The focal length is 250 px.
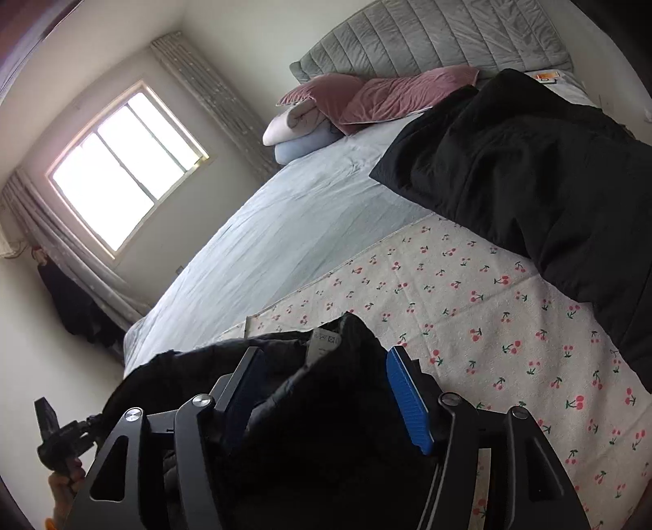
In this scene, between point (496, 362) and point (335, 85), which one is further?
point (335, 85)

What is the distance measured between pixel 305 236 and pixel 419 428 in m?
0.542

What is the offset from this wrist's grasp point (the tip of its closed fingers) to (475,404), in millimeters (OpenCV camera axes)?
(126, 64, 40)

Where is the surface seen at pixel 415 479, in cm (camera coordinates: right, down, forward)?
(6.8, 14.7, 14.0)

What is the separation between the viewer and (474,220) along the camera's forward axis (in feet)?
0.859

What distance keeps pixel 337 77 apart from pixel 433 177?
1368 millimetres

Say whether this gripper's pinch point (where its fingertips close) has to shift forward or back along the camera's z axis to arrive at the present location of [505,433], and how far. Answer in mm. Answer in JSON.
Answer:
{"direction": "back", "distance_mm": 76}

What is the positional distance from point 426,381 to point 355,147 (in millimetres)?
1045

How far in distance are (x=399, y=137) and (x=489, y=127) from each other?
24.0cm

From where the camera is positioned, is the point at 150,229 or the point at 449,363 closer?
the point at 449,363

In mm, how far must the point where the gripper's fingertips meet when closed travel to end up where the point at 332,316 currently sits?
219

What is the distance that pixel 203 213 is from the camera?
89.22 inches

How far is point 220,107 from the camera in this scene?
1960 mm

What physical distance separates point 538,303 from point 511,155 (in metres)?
0.171

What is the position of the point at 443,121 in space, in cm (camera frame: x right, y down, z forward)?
(23.9, -33.5, 38.9)

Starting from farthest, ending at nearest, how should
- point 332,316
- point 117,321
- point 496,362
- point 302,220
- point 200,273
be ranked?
point 117,321, point 200,273, point 302,220, point 332,316, point 496,362

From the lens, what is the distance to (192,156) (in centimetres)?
214.4

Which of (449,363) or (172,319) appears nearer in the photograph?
(449,363)

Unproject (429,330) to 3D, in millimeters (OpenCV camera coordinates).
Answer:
(109, 46, 247)

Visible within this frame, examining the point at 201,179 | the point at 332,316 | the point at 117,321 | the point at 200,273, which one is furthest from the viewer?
the point at 201,179

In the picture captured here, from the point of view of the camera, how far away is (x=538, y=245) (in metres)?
0.174

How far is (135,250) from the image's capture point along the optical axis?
76.06 inches

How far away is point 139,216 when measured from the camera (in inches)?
76.90

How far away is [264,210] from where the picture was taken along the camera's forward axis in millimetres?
1015

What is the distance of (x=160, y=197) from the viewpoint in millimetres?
2042

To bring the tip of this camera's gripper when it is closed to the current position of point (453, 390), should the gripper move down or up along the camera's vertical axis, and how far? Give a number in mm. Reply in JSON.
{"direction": "down", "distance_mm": 56}

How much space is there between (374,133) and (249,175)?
190.5 cm
